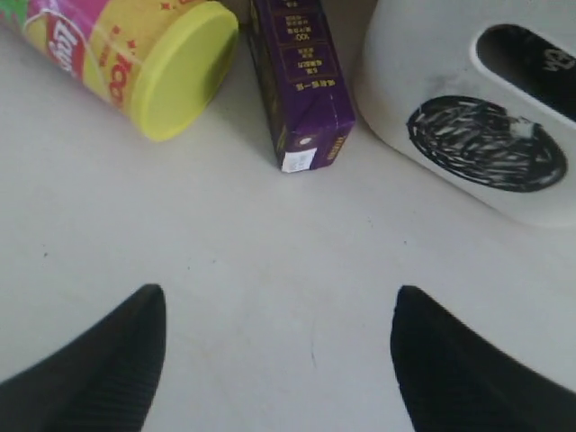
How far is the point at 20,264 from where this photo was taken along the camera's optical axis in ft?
0.686

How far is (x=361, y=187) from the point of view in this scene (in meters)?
0.248

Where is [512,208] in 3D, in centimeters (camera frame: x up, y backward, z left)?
(-0.6, -23.8, -12.0)

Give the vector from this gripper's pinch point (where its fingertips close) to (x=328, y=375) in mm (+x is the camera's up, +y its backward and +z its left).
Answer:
(-53, -91, -21)

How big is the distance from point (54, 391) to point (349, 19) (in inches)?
10.75

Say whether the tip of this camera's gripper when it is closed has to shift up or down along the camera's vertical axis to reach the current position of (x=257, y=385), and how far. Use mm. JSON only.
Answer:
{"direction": "down", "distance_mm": 55}

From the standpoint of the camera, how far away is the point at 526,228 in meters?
0.254

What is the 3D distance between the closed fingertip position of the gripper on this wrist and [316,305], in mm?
105

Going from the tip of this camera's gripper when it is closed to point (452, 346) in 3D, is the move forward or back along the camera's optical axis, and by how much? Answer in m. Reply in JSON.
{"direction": "back", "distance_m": 0.034}

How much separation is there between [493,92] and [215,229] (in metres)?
0.141

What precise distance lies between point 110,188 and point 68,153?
0.029m

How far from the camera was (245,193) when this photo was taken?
9.33 inches

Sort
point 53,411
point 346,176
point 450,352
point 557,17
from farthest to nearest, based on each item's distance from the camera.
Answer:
point 346,176 > point 557,17 > point 450,352 > point 53,411

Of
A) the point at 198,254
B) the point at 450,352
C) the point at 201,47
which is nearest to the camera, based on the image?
the point at 450,352

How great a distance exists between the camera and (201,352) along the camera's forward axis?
0.207m

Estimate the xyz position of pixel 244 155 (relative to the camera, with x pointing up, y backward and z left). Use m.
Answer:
(0.023, -0.245, 0.023)

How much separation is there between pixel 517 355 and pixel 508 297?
0.096 ft

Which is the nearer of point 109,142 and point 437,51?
point 437,51

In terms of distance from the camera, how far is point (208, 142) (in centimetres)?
24.4

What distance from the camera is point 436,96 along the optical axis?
0.641 feet

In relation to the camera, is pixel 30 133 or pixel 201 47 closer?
pixel 201 47

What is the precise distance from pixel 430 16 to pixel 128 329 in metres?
0.149

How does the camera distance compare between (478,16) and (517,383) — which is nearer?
(517,383)

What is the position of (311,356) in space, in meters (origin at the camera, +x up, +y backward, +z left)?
(-0.077, -0.213, -0.012)

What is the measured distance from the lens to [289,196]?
0.240 meters

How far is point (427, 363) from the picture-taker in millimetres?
88

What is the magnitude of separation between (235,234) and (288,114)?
70mm
